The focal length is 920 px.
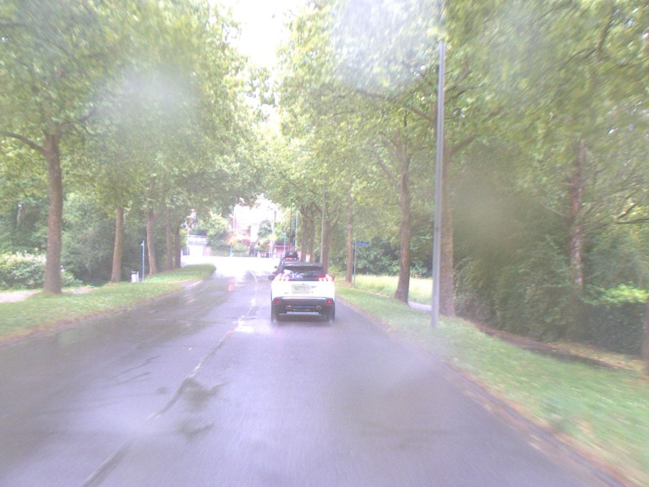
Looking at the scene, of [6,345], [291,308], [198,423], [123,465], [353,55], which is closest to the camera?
[123,465]

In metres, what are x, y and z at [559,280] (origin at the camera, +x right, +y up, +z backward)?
(8.78, -1.33, -34.28)

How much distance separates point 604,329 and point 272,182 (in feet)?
156

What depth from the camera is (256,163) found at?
69104 millimetres

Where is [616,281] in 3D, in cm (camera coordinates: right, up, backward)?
(1092, -136, -3429)

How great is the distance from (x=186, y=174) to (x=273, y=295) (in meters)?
40.8

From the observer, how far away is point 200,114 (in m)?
38.5

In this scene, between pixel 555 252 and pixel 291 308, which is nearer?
pixel 291 308

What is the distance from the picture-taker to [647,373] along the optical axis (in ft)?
42.1

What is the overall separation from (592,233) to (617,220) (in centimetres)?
253

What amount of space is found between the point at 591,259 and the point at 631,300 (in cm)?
504

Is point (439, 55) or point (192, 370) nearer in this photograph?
point (192, 370)

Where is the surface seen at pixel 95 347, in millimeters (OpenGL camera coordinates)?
(-4011, -1729, -16103)

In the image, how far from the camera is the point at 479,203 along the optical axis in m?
40.4

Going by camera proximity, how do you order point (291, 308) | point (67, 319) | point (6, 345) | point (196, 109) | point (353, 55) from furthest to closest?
1. point (196, 109)
2. point (291, 308)
3. point (353, 55)
4. point (67, 319)
5. point (6, 345)

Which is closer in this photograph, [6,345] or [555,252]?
[6,345]

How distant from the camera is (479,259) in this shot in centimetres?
4526

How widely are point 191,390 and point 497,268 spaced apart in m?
31.4

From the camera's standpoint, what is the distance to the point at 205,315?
82.4 feet

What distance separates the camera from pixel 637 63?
15088mm

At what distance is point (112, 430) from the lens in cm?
800

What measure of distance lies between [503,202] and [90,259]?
1649 inches

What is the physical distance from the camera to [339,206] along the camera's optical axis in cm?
7768
